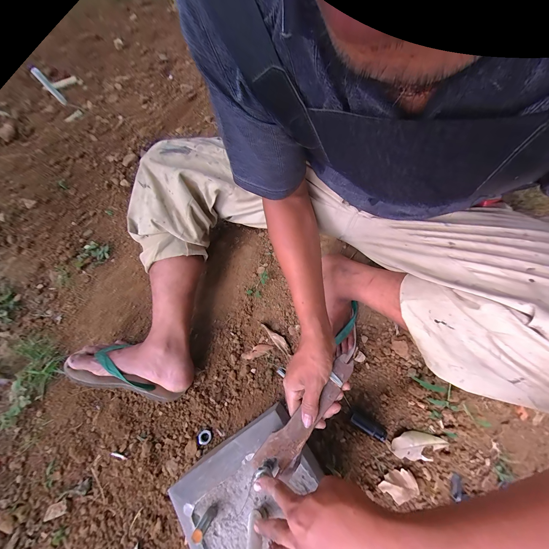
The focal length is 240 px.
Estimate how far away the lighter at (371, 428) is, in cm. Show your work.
Opposite edges: (350, 416), (387, 437)
Actual size across the line of sight ~ 8.6 cm
Apparent size = sqrt((387 - 350)**2 + (437 - 416)**2) = 43 px
Distance from the camera = focal length * actual size / apparent size = 240 * 8.6 / 43 = 48.0 cm
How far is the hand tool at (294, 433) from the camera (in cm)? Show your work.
Opposite edges: (353, 357), (253, 479)
Actual size across the line of sight ~ 23.3 cm
Apparent size = sqrt((353 - 253)**2 + (479 - 357)**2) = 158 px
Distance from the camera = focal length * actual size / apparent size = 240 * 23.3 / 158 = 35.4 cm
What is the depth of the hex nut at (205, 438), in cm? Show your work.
Opposite edges: (204, 429), (204, 446)
Actual size across the line of sight ~ 3.5 cm
Apparent size = 446 - 429 = 17 px
Distance from the camera = focal length * actual size / apparent size = 240 * 3.5 / 17 = 49.4 cm
